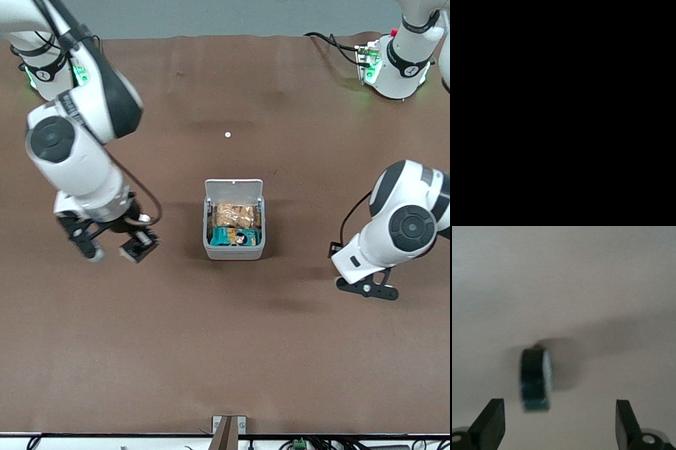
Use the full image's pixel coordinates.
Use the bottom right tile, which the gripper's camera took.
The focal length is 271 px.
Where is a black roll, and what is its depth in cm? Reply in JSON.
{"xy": [536, 380], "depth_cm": 20.0}
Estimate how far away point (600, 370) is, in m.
0.25
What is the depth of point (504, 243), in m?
0.22
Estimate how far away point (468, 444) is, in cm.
10.8
